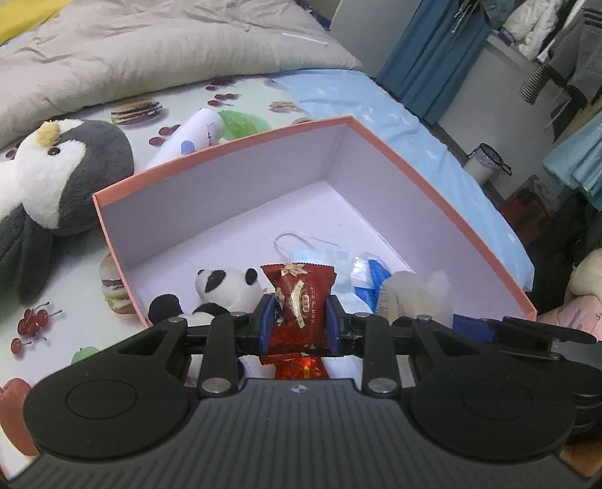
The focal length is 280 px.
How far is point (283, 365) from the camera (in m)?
0.231
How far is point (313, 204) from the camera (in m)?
0.383
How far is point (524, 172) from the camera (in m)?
1.514
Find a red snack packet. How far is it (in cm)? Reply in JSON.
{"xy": [301, 286], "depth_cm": 15.2}
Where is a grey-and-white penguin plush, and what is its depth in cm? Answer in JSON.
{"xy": [67, 160], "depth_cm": 19.4}
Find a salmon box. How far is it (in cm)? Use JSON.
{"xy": [214, 207], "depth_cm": 29.2}
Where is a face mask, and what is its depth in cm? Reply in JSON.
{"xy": [343, 263], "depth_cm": 29.5}
